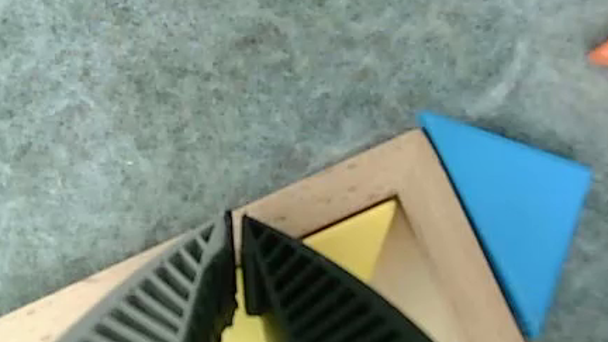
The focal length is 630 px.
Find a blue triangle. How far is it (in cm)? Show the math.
Position in the image: (507, 207)
Opposite edges: (474, 227), (589, 171)
Size in the image = √((589 - 474)² + (227 - 171)²) = 128 px
Physical size ≈ 2.2 cm
Distance = focal length × physical size / size in the image = 630 × 2.2 / 128 = 10.8 cm
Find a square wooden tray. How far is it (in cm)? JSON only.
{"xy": [345, 183], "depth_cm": 11.9}
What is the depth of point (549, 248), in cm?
11.3
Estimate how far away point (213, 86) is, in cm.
12.4
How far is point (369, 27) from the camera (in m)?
0.119
